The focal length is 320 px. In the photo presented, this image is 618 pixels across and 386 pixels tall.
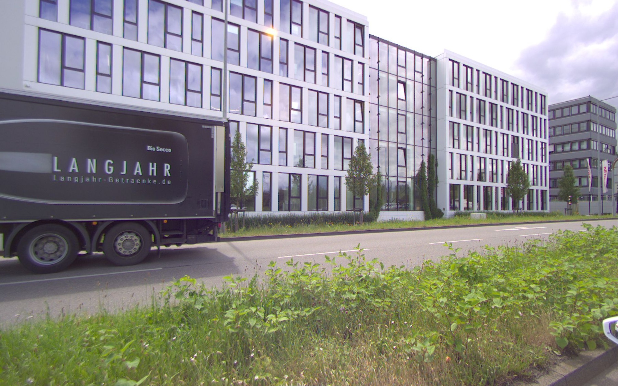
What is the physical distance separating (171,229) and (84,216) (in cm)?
255

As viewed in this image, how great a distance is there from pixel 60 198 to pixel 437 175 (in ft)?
120

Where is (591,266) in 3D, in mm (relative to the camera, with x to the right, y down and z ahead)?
(4415, 1073, 4989)

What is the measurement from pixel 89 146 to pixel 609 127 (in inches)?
3516

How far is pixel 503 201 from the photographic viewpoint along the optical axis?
4370 centimetres

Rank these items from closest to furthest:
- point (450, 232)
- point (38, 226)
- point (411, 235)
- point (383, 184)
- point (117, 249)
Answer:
point (38, 226) < point (117, 249) < point (411, 235) < point (450, 232) < point (383, 184)

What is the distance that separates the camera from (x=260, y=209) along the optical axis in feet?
80.1

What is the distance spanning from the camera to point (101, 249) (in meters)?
6.66

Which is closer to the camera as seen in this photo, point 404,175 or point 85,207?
point 85,207

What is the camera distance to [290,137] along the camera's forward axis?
85.0ft

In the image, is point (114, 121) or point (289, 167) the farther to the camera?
point (289, 167)

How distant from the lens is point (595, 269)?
491cm

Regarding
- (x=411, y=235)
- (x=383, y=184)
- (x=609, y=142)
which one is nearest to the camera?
(x=411, y=235)

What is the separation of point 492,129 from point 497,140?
5.40 ft

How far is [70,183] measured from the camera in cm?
637

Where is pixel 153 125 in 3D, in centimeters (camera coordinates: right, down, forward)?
(-354, -150, 709)

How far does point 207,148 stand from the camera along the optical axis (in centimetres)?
778

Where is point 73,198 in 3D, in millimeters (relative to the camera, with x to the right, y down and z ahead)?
(-4767, 65, 6354)

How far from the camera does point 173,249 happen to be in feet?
27.7

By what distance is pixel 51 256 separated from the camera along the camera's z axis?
25.5 feet

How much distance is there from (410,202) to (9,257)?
3337cm

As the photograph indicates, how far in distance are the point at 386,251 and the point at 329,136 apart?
20286 millimetres

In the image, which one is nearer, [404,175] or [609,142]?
[404,175]
